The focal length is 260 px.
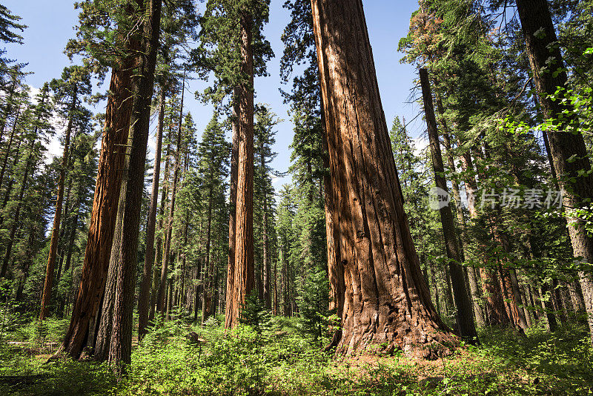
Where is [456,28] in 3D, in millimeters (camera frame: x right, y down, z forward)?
(4326, -4587, 7113)

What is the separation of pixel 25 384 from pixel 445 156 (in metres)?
15.4

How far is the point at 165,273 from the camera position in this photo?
1748cm

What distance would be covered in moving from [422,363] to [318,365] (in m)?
1.34

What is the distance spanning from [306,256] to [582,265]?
22.0m

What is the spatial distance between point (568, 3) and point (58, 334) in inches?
890

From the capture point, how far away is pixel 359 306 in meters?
3.87

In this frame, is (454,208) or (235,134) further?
(454,208)

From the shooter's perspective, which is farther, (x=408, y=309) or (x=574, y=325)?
(x=574, y=325)

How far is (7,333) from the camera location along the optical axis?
7859 millimetres

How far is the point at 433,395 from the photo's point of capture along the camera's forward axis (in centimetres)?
238

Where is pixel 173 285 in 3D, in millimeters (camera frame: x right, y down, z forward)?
(-14443, 10342, 30922)

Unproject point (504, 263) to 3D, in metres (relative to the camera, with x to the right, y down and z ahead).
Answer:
(2.45, 0.77, 3.10)

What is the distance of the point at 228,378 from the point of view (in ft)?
12.2

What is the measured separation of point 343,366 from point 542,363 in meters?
2.09

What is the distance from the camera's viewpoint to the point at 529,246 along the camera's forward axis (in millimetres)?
14297

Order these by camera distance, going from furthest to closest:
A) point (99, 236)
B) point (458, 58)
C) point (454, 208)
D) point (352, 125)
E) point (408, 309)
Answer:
1. point (454, 208)
2. point (458, 58)
3. point (99, 236)
4. point (352, 125)
5. point (408, 309)

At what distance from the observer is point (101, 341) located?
18.2 feet

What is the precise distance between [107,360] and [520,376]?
6722mm

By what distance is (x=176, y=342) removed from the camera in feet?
24.8

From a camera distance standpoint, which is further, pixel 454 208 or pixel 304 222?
pixel 304 222

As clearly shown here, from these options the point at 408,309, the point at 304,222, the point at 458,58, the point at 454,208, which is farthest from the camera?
the point at 304,222

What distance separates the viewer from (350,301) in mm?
4016
